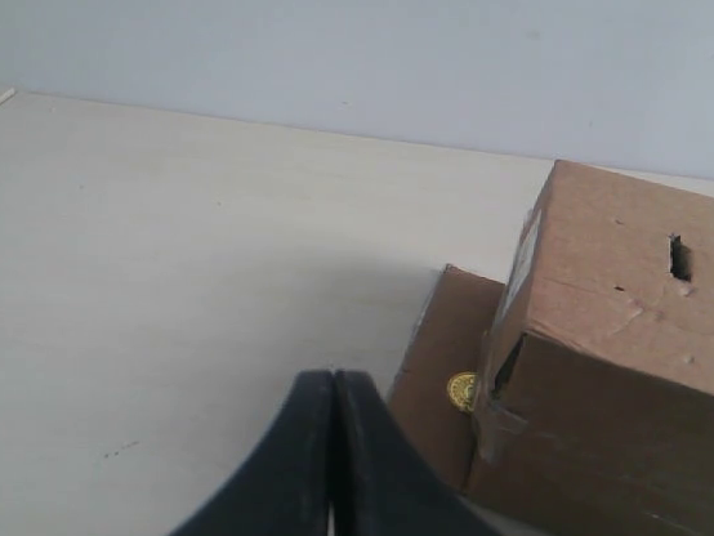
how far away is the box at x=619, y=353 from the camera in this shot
0.267 m
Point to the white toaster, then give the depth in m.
I can't spot any white toaster.
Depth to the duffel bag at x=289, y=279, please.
I'd need a view that shows the duffel bag, and this one doesn't.
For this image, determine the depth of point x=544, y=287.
0.299 m
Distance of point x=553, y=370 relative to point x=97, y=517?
0.217 m
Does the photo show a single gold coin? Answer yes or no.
Yes
